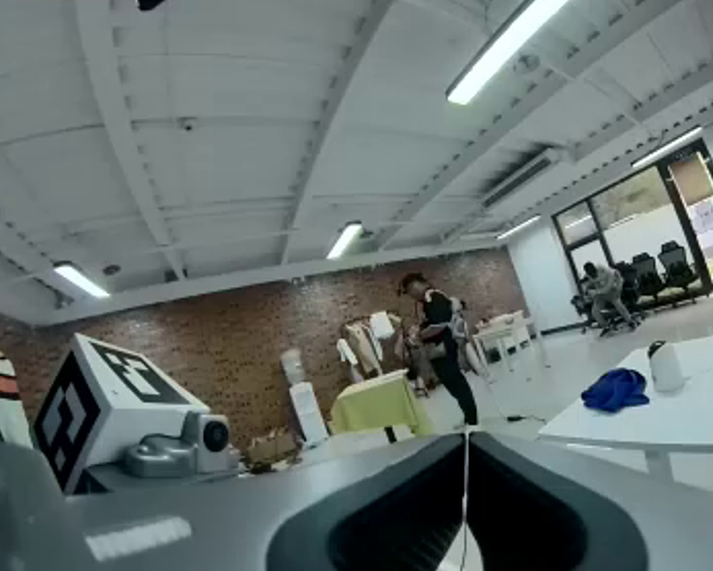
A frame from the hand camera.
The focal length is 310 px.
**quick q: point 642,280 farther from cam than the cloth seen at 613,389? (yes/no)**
Yes

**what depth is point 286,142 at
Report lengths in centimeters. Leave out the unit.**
259.8

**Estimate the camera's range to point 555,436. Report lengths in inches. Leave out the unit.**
20.6

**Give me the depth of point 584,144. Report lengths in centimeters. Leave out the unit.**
314.4

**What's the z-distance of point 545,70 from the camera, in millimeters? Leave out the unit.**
1968

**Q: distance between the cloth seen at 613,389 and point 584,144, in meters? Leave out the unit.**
4.141

